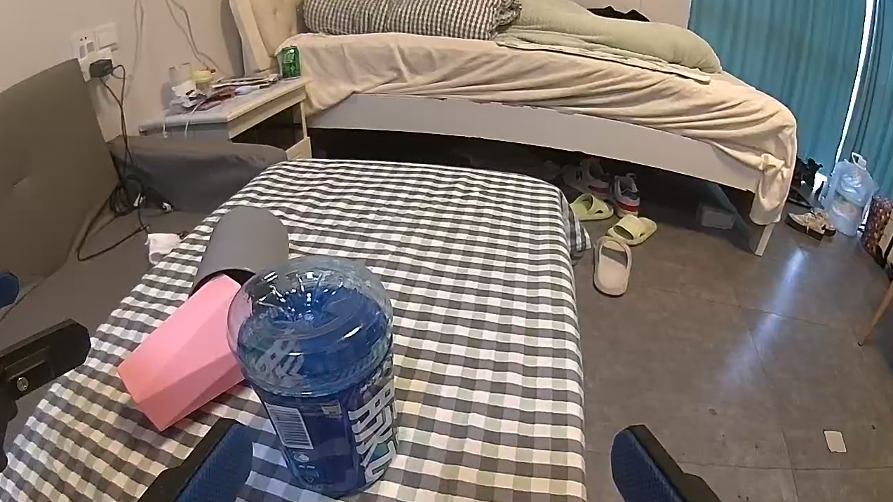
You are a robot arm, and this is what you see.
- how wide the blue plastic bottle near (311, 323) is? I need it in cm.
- 5.9 centimeters
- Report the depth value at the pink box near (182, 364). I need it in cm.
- 21.8 centimeters
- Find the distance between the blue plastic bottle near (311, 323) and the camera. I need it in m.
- 0.167 meters
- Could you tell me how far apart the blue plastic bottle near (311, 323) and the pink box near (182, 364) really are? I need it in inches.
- 4.4 inches
